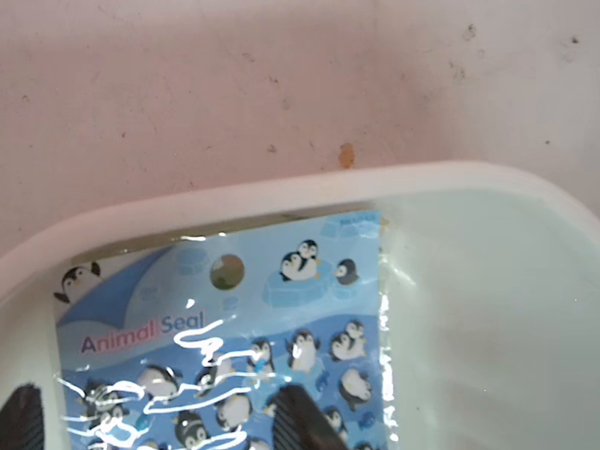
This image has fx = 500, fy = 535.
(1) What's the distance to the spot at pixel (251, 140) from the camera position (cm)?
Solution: 16.9 cm
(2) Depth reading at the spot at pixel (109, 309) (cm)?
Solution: 12.7 cm
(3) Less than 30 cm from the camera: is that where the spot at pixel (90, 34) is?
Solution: yes
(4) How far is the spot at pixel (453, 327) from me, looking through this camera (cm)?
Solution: 19.1 cm
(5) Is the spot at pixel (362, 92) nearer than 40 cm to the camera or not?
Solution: yes
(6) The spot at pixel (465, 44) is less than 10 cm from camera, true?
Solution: no
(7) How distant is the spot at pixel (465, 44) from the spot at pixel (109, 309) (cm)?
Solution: 15.0 cm
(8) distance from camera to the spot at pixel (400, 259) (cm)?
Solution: 18.8 cm
